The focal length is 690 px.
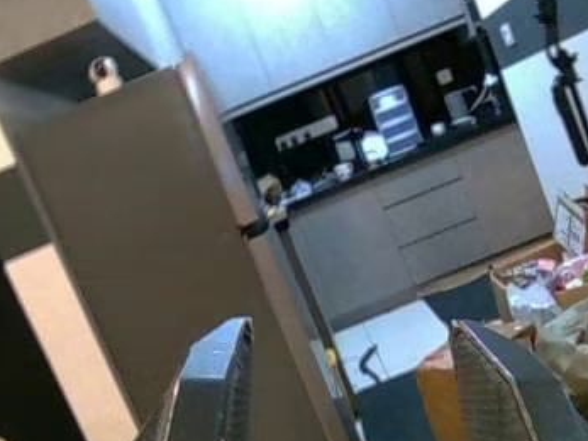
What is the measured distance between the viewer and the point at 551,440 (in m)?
0.076

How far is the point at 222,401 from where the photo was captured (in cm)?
8.5

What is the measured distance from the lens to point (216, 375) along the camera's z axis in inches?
3.54

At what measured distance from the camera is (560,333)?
161.6 cm

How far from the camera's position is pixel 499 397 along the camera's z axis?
0.088 metres
